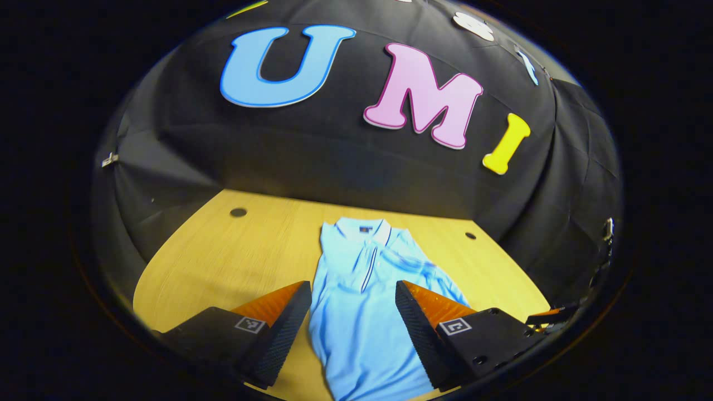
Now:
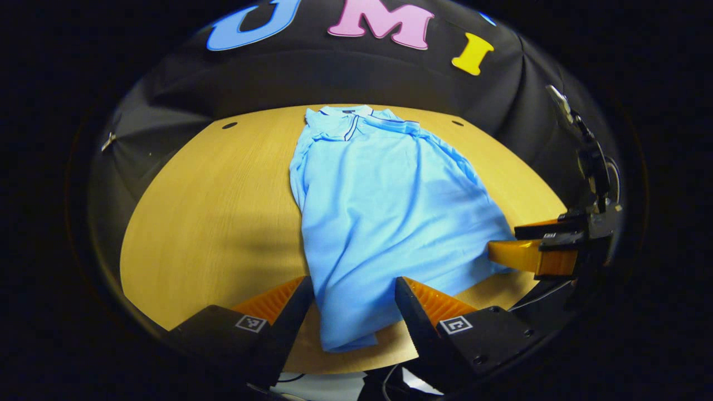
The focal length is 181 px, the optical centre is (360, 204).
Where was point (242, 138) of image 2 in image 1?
[248, 251]
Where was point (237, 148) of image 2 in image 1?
[243, 271]
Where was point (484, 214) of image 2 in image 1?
hidden
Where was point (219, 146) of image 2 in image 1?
[222, 251]
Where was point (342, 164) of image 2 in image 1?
[356, 332]
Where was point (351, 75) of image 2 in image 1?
[376, 180]
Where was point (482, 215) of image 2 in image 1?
hidden
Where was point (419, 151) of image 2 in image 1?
hidden
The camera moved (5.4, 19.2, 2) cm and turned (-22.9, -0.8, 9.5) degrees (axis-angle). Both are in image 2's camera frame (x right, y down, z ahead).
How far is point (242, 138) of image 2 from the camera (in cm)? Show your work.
Match in image 1: (248, 251)
Lens distortion: too large to triangulate
Estimated depth ≈ 32.6 cm
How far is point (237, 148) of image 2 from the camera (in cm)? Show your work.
Match in image 1: (243, 271)
Lens distortion: too large to triangulate
Estimated depth ≈ 28.9 cm
